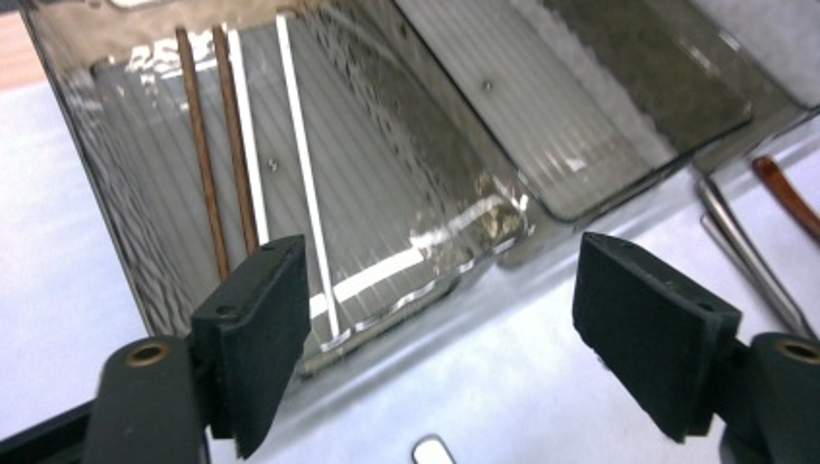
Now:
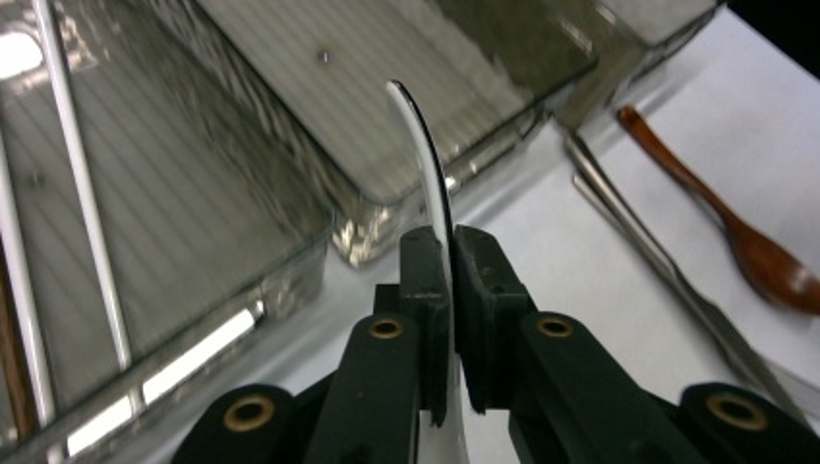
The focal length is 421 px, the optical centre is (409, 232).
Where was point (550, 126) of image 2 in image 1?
[686, 169]
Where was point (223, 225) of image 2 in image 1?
[403, 217]
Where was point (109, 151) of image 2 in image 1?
[323, 149]
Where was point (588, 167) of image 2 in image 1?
[719, 210]
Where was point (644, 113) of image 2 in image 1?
[782, 164]
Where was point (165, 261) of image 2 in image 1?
[360, 240]
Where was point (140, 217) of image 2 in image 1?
[343, 203]
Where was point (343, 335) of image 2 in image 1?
[491, 322]
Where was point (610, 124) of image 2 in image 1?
[744, 172]
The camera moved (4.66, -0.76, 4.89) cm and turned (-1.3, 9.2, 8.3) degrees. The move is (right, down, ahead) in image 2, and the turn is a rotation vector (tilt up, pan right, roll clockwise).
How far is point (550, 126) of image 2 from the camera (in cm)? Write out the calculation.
Same point in image 1: (686, 169)
Lens distortion: small
With the camera's turn undone = (686, 169) rotated by (1.3, -9.2, -8.3) degrees = (588, 133)
Shift in x = 588 - 550 = 38 px
Pixels from centre = 588 - 409 = 179 px
Depth = (focal length · move right - pixels from centre · move ahead) / shift = (421 · 4.66 - 179 · 4.89) / 38 = (1961.86 - 875.31) / 38 = 1086.55 / 38 = 28.6 cm
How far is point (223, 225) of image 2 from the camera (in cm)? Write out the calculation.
Same point in image 1: (403, 217)
Lens distortion: small
With the camera's turn undone = (403, 217) rotated by (1.3, -9.2, -8.3) degrees = (332, 213)
Shift in x = 332 - 223 = 109 px
Pixels from centre = 332 - 409 = -77 px
Depth = (focal length · move right - pixels from centre · move ahead) / shift = (421 · 4.66 - (-77) · 4.89) / 109 = (1961.86 - (-376.53)) / 109 = 2338.39 / 109 = 21.5 cm
